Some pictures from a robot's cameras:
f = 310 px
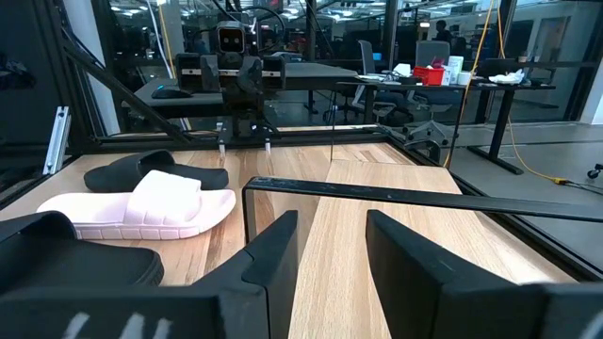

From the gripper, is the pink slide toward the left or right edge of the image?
left
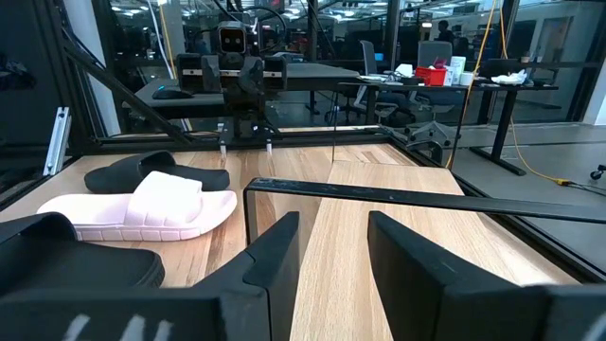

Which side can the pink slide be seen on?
left
